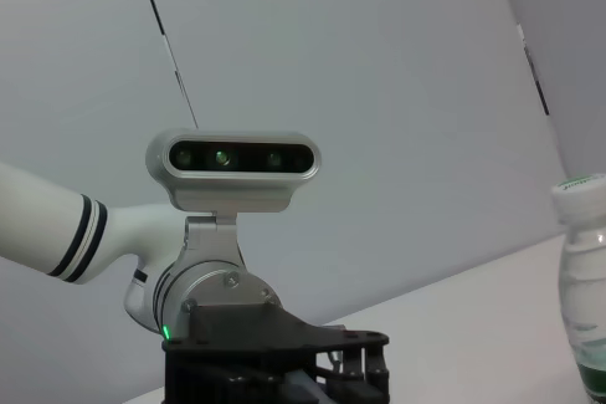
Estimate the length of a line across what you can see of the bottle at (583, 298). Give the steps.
Physical size: about 11.8 cm
Opposite edges: (583, 178), (583, 387)
Apparent size = 387 - 178 = 209 px
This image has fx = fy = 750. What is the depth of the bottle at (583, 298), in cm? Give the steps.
Distance from the camera = focal length * physical size / apparent size = 750 * 11.8 / 209 = 42.3 cm
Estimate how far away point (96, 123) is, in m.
0.822
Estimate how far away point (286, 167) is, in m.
0.429
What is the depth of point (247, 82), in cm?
84.6
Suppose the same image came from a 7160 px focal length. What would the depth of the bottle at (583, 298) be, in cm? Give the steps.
Distance from the camera = focal length * physical size / apparent size = 7160 * 11.8 / 209 = 404.2 cm
